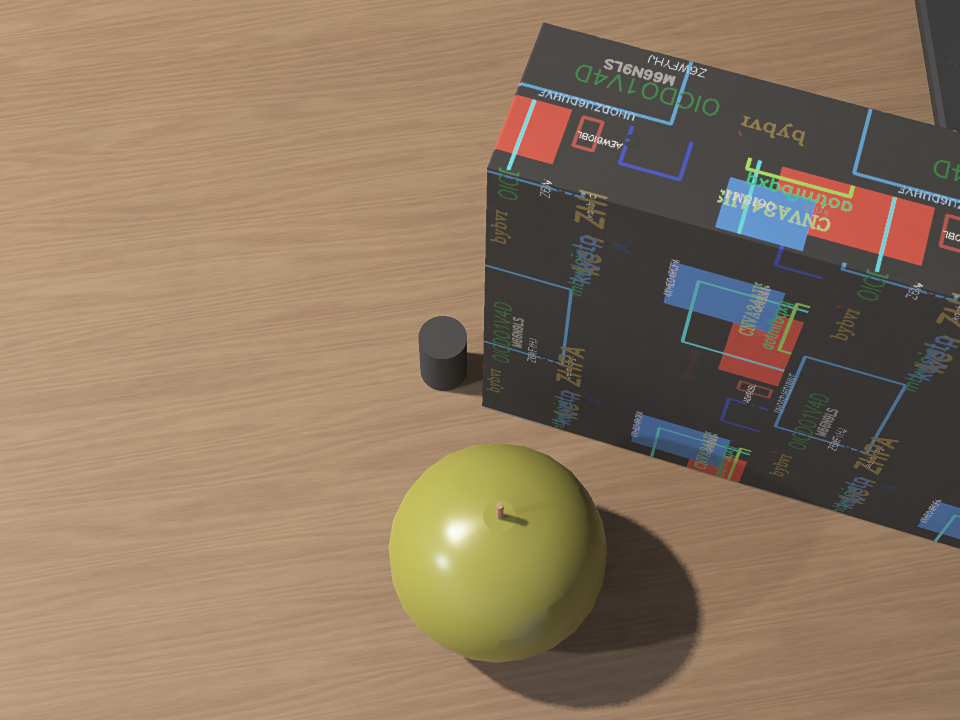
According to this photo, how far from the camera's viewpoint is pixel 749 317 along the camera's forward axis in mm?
503

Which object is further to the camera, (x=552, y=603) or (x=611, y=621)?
(x=611, y=621)

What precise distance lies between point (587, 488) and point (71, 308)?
0.734ft

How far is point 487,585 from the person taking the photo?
20.74 inches

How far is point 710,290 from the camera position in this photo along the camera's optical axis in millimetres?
496

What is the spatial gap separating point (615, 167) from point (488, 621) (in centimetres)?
16.1

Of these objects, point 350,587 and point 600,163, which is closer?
point 600,163

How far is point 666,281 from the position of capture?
500mm

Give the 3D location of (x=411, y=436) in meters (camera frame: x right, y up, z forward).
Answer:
(-0.027, -0.030, 0.623)

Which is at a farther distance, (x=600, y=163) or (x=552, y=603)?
(x=552, y=603)

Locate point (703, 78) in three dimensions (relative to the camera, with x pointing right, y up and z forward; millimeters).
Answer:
(69, 87, 489)

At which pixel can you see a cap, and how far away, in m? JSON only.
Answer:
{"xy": [443, 353], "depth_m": 0.607}

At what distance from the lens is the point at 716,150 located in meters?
0.477

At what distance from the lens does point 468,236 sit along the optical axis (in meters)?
0.664

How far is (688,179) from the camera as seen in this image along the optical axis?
1.551 ft

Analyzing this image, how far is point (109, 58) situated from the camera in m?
0.704

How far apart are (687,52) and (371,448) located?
23.6 centimetres

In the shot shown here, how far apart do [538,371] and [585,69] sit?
0.439 ft
